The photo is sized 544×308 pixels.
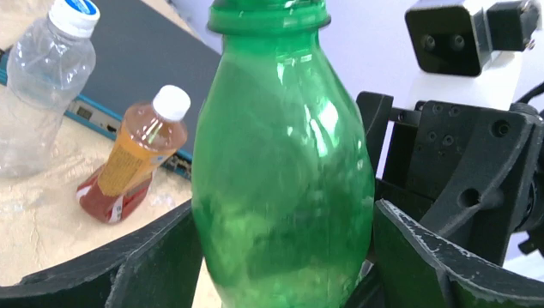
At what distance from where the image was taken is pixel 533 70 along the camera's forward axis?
57.1cm

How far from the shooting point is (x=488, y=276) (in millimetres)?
72

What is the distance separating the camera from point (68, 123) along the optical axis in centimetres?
48.9

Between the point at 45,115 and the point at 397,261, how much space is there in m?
0.35

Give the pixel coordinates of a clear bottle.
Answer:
(34,93)

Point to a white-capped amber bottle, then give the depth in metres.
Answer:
[130, 157], 0.365 metres

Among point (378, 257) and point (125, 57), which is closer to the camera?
point (378, 257)

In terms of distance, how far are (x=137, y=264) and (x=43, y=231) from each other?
370 millimetres

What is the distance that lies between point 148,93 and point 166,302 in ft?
1.57

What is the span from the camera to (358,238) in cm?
11.9

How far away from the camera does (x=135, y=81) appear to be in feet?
1.78

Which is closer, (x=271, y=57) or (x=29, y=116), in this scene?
(x=271, y=57)

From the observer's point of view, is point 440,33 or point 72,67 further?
point 72,67

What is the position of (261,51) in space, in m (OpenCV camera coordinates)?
(-0.003, -0.026, 0.095)

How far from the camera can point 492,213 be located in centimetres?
15.3

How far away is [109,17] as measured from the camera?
1.945 ft

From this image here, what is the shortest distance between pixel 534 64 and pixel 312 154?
0.65 m

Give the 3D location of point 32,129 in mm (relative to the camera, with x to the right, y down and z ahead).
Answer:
(-218, -22, 358)

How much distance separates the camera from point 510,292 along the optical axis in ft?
0.20
